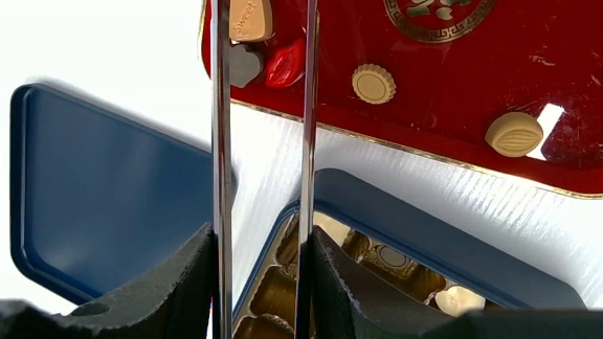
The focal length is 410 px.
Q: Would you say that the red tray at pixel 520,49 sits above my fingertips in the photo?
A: Yes
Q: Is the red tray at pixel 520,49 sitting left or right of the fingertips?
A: Right
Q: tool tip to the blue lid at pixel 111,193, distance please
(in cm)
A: Roughly 20.8 cm
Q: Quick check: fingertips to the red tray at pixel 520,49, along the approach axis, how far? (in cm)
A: Roughly 9.9 cm
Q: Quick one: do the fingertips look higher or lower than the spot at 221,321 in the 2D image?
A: Higher
